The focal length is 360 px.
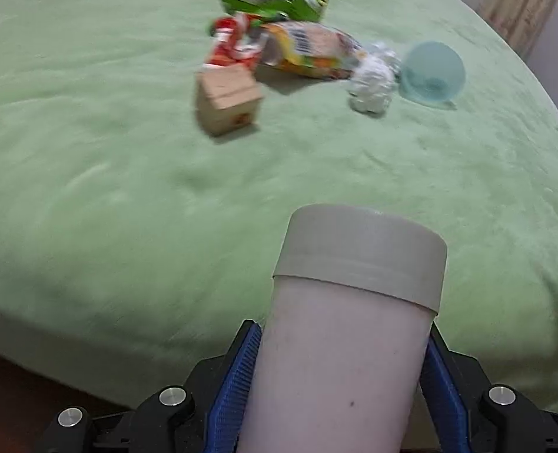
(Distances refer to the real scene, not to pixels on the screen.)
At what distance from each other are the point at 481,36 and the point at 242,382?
771 mm

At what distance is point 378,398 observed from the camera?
0.242ft

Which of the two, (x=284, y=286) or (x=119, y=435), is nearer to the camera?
(x=119, y=435)

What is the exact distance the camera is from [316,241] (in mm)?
88

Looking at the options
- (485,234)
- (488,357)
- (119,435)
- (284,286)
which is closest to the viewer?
(119,435)

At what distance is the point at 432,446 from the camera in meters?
0.282

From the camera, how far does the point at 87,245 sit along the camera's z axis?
7.46 inches

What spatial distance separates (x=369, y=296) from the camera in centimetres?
7.8

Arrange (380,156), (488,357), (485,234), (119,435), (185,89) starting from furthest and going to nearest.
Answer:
1. (185,89)
2. (380,156)
3. (485,234)
4. (488,357)
5. (119,435)

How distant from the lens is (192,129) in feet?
0.814

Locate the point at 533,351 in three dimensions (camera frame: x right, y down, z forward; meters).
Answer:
(0.160, 0.081, 0.179)

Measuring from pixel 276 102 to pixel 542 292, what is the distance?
245mm

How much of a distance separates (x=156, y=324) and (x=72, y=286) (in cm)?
5.8

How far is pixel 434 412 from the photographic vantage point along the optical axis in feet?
0.262

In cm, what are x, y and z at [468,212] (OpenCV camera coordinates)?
(12.9, -1.1, 22.4)

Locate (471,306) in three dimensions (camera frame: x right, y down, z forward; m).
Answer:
(0.109, 0.046, 0.182)

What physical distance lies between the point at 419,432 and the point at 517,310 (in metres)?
0.148

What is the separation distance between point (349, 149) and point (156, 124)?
5.61 inches

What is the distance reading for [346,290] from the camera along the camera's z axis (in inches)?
3.15

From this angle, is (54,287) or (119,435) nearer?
(119,435)

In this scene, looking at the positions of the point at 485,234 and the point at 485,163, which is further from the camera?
the point at 485,163

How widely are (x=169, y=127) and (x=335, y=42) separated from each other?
0.583 ft

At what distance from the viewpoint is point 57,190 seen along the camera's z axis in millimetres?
206
